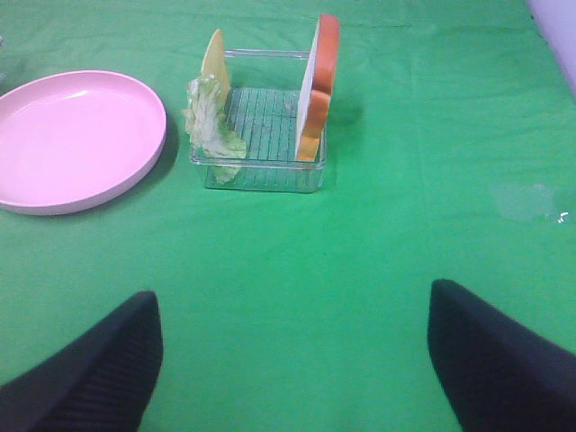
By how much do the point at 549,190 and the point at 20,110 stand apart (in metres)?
0.585

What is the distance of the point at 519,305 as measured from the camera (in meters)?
0.383

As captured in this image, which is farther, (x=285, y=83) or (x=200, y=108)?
(x=285, y=83)

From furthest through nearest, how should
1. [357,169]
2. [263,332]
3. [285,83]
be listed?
[285,83] → [357,169] → [263,332]

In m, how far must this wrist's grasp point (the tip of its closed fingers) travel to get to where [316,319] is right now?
0.262

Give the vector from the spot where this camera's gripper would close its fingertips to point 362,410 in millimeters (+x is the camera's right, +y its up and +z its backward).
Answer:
(54, -122, -208)

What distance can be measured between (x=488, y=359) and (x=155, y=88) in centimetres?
54.9

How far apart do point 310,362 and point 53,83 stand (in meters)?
0.437

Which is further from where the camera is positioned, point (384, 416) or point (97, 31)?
point (97, 31)

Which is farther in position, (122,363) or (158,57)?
(158,57)

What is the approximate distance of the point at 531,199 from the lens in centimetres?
45.9

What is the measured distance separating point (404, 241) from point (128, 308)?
0.352m

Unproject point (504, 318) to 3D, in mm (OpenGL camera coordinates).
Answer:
(46, -25, -96)

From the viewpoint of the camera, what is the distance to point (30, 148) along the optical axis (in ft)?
1.588

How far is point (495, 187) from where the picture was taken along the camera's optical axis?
468 mm

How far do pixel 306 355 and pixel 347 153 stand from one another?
0.232m

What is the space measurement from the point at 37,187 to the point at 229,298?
230 millimetres

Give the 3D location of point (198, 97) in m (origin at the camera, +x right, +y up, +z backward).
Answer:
(-0.087, 0.099, -0.439)

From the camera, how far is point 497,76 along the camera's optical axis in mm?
593

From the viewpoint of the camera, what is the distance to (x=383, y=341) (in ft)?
1.187

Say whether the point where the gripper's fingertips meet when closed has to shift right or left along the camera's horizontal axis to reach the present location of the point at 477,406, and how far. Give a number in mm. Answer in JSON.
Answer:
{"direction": "right", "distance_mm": 40}

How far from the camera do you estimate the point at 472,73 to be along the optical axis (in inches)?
23.51

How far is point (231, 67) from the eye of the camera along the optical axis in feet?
1.912

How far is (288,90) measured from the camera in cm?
57.0

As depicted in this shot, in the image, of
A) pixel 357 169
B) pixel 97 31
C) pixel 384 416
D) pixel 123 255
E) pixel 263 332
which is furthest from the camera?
pixel 97 31

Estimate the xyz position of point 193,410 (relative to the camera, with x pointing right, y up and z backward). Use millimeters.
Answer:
(-68, -153, -327)

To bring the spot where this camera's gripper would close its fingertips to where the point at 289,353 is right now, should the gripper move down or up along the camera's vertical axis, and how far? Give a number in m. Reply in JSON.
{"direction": "down", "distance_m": 0.090}
